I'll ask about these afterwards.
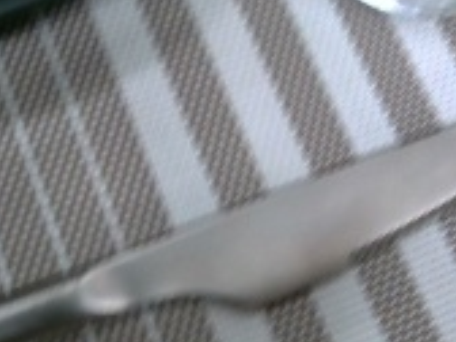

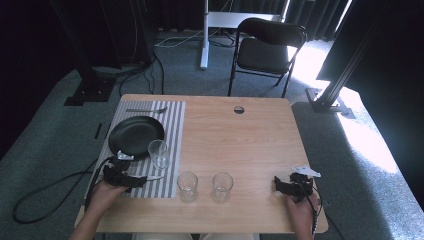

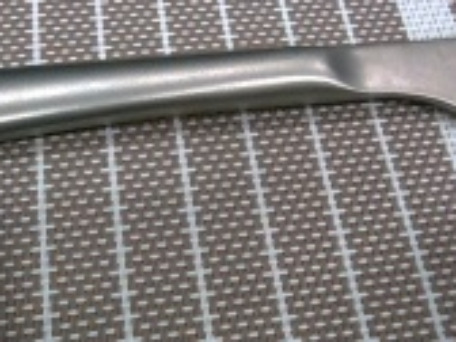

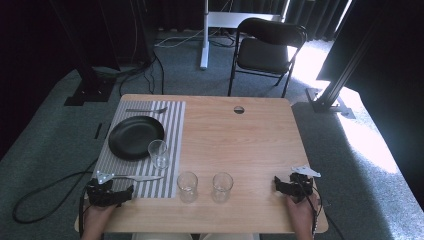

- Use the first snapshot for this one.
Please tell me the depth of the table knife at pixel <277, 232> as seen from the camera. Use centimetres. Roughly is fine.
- The distance between the lens and the table knife at pixel <277, 232> is 13 cm.
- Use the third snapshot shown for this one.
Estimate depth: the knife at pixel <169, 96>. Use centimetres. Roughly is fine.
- The knife at pixel <169, 96> sits 11 cm from the camera.
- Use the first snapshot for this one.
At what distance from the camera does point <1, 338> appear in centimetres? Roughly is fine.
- Looking through the camera, point <1, 338> is about 12 cm away.
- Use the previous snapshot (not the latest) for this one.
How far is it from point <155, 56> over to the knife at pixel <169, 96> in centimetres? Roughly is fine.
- A straight line from point <155, 56> to the knife at pixel <169, 96> would be 1 cm long.
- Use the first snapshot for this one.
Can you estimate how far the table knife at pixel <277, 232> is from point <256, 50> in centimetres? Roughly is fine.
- The actual distance between point <256, 50> and the table knife at pixel <277, 232> is close to 4 cm.
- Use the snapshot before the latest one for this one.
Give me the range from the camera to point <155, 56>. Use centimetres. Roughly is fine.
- Point <155, 56> sits 11 cm from the camera.
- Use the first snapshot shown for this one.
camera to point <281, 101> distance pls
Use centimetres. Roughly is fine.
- Measured from the camera, point <281, 101> is 14 cm away.
